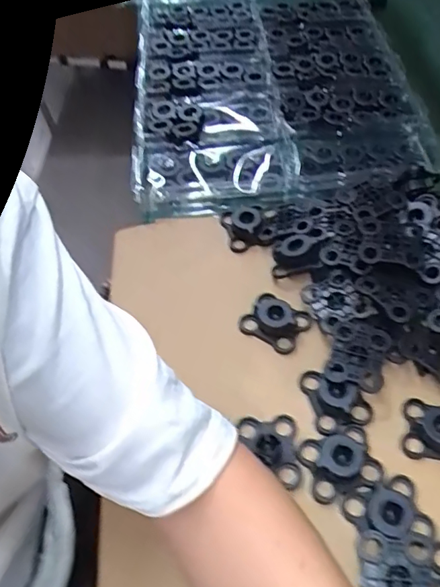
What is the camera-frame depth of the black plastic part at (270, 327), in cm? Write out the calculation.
Opposite edges: (239, 318), (295, 347)
Physical span parallel to the image plane ≈ 5.8 cm
Span in pixels = √((295 - 239)² + (347 - 318)²) = 63 px
Focal length ≈ 500 px
Distance = focal length · physical span / span in pixels = 500 · 5.8 / 63 = 46.0 cm
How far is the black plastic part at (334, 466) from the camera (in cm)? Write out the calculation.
Opposite edges: (311, 493), (381, 466)
Physical span parallel to the image plane ≈ 5.8 cm
Span in pixels = √((381 - 311)² + (493 - 466)²) = 75 px
Distance = focal length · physical span / span in pixels = 500 · 5.8 / 75 = 38.7 cm
